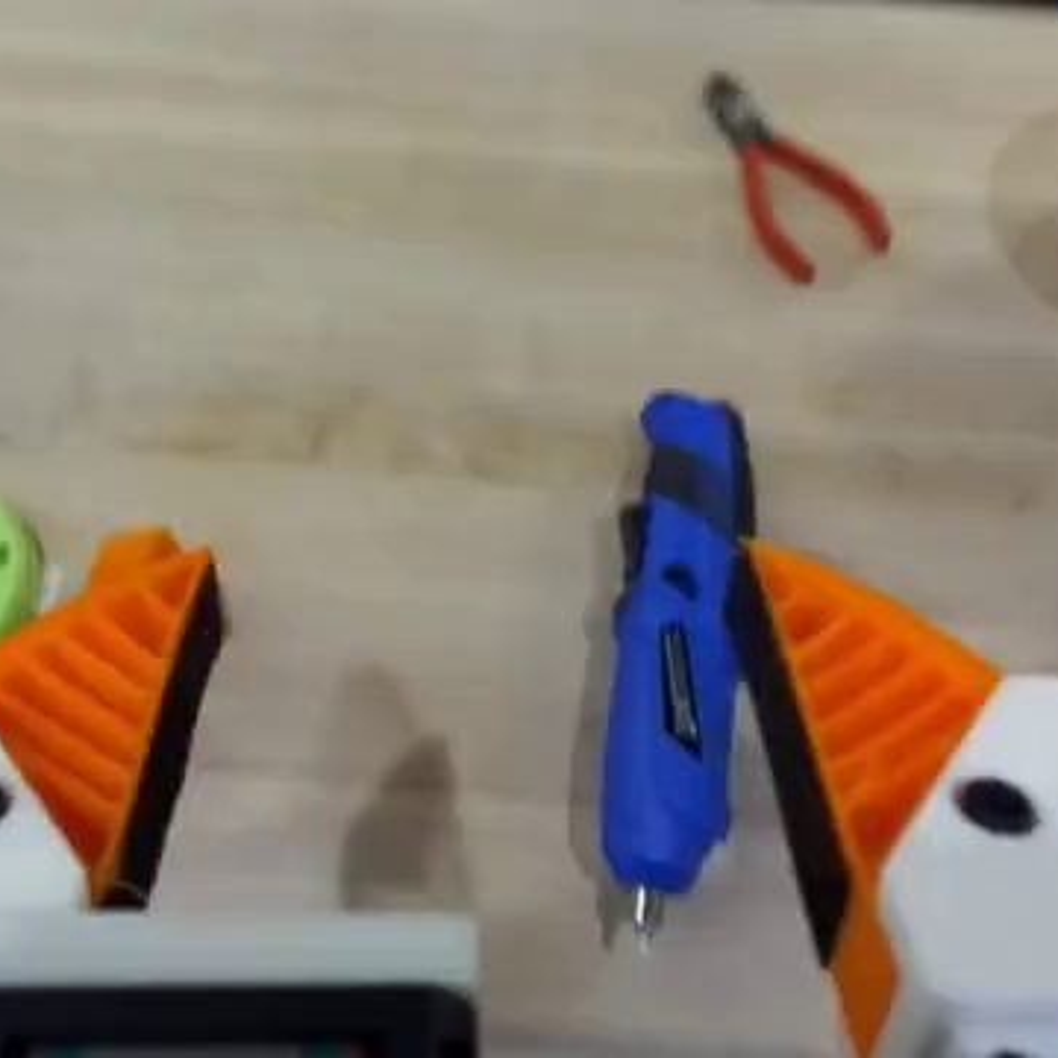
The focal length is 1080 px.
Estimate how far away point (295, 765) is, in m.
0.425
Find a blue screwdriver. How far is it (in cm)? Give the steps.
Position in the image: (689, 518)
Endpoints: (658, 931), (696, 397)
Span in the image = √((696 - 658)² + (931 - 397)²) = 535 px
Physical span ≈ 21.3 cm
Depth = focal length × physical span / span in the image = 1080 × 21.3 / 535 = 43.0 cm
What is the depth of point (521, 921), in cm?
40.5
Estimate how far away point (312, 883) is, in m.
0.409
